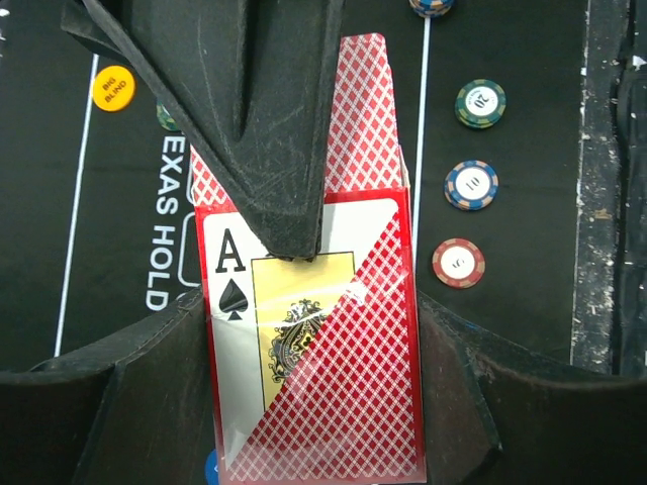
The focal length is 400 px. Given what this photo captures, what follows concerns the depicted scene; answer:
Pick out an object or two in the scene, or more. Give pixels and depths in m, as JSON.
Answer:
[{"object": "card box", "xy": [334, 384], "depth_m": 0.116}]

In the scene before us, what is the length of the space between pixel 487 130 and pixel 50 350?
47.4 cm

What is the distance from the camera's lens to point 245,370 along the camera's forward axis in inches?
2.87

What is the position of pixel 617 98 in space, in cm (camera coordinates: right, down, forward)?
(25.7, -12.6, 33.4)

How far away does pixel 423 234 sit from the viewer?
346 millimetres

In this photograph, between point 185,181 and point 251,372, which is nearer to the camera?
point 251,372

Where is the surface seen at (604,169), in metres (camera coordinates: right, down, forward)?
(0.244, -0.065, 0.331)

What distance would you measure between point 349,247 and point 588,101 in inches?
13.19

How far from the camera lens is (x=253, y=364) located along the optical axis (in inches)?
3.06

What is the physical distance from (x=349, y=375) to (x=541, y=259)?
0.299 meters

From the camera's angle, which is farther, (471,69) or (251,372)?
(471,69)

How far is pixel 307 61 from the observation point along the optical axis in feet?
0.319

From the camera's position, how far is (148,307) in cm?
38.4

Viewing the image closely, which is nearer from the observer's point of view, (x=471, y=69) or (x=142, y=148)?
(x=471, y=69)

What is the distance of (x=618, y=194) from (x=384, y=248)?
1.040 ft

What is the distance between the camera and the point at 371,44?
0.410 feet

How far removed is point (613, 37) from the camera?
1.110ft

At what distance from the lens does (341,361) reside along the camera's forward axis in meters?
0.116
